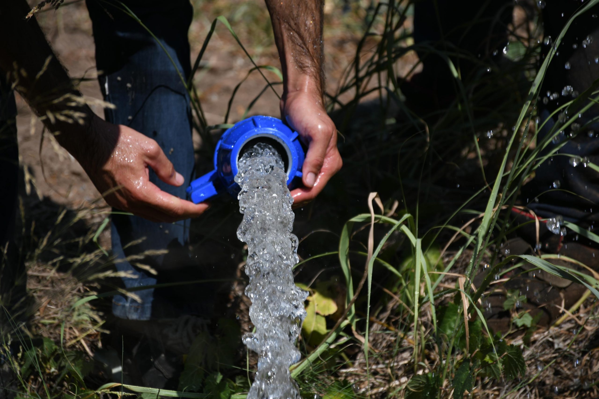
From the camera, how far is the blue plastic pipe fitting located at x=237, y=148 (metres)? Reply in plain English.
From the viewpoint of this photo, the blue plastic pipe fitting located at x=237, y=148 is 0.913m away.
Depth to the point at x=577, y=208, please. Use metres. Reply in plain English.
Looking through the camera, the point at x=577, y=208 is about 1.017m away.
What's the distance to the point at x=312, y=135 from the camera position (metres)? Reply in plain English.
The point at x=312, y=135 lies at roughly 0.917m from the camera.
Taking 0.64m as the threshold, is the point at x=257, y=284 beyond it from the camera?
yes
